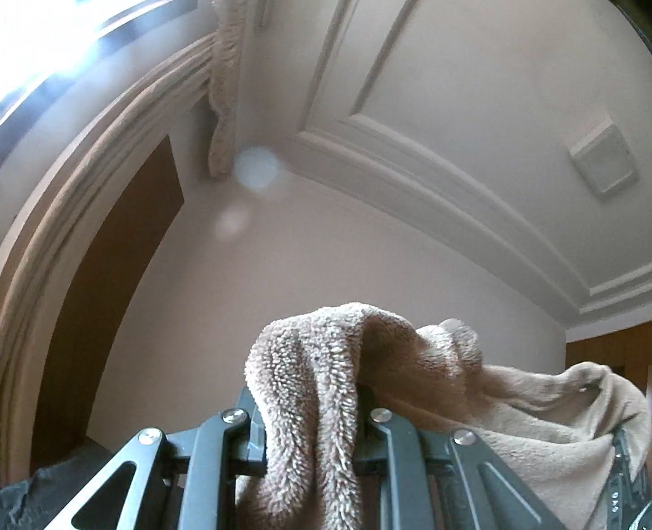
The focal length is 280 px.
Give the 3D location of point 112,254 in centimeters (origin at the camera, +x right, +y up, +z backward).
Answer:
(-126.3, 9.6, -131.4)

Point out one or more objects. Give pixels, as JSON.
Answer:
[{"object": "ceiling", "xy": [471, 70]}]

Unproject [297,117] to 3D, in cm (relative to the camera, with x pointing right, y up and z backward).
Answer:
(-18.9, 107.7, -182.9)

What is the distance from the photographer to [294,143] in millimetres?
2082

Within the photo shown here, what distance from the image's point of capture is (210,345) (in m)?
1.738

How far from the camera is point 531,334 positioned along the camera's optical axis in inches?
103.28

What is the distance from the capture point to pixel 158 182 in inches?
61.85

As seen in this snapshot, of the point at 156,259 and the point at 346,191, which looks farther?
the point at 346,191

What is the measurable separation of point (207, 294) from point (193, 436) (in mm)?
1972

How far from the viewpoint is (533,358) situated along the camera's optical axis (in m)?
2.508

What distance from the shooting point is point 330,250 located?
2.242 meters

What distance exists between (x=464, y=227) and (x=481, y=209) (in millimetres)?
288

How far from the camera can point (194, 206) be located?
209.6cm

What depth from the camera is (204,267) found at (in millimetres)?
1934

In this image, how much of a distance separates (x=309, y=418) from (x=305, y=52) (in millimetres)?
1821

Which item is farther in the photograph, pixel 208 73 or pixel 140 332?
pixel 140 332

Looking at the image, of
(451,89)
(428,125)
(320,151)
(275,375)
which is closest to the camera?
(275,375)

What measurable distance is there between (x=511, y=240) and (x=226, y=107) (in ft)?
8.356
